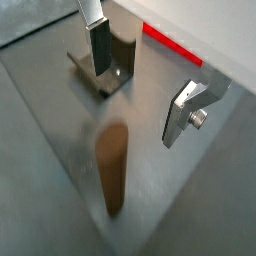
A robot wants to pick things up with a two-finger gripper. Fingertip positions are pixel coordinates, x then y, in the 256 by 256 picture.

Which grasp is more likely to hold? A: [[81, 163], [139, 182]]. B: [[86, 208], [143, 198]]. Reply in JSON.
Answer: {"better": "A", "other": "slips"}

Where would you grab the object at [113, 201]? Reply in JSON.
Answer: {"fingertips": [[86, 164], [137, 157]]}

